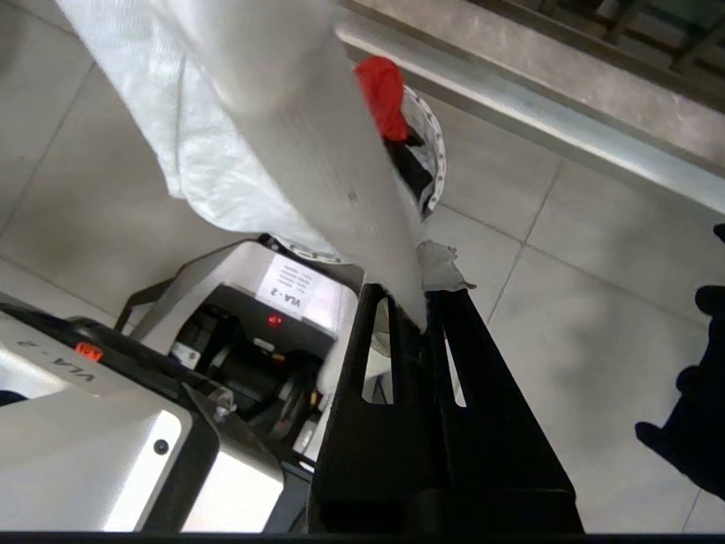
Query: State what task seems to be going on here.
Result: A black gripper seems to be picking up or moving a piece of white fabric near a round container.
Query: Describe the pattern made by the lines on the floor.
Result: Thin, darker lines divide the floor into large, plain tiles.
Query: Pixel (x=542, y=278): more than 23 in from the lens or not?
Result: Yes
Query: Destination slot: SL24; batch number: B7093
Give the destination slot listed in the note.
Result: The destination slot is SL24.
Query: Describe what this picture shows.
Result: Looking down at a grey tiled floor, a black gripper holds white fabric above a round container with red and black items in it, beside silver and black robotic equipment.
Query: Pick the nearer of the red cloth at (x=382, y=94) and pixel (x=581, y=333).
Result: The red cloth at (x=382, y=94)
